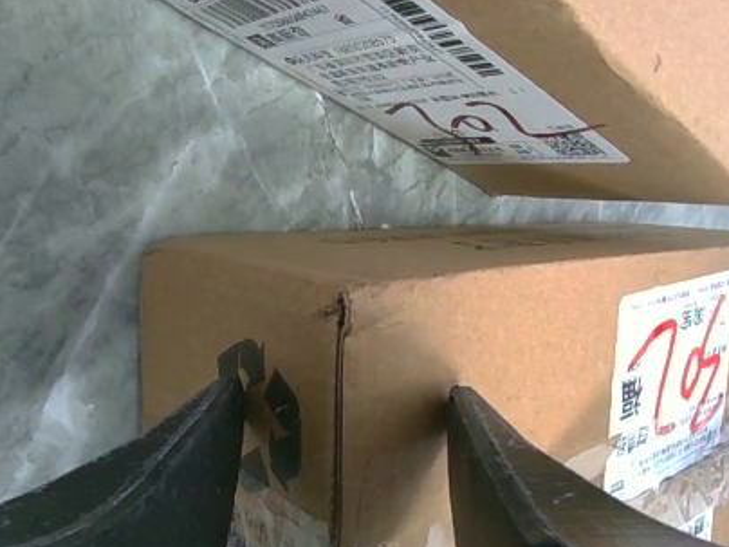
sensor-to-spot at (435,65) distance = 18.2 centimeters
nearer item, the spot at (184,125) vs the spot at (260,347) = the spot at (260,347)
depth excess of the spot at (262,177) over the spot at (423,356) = 8.0 centimeters
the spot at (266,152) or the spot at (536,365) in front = the spot at (536,365)
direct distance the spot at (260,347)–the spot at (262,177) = 8.7 centimeters
